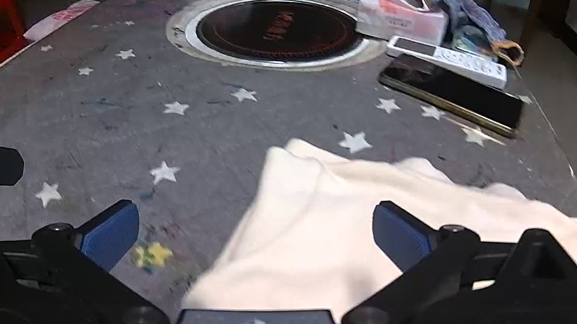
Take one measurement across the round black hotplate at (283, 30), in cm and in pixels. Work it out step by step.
Actual size ≈ 22.6 cm
Endpoints: (196, 27), (356, 34)
Size in the image = √((356 − 196)² + (34 − 27)²) = 160 px
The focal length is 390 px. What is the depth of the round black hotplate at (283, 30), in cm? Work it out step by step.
Distance = focal length × actual size / size in the image = 390 × 22.6 / 160 = 55.1 cm
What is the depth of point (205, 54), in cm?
45.6
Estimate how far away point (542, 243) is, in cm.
6.9
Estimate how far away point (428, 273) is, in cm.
6.8
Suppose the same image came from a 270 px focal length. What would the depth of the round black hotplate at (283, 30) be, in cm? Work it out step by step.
Distance = focal length × actual size / size in the image = 270 × 22.6 / 160 = 38.1 cm
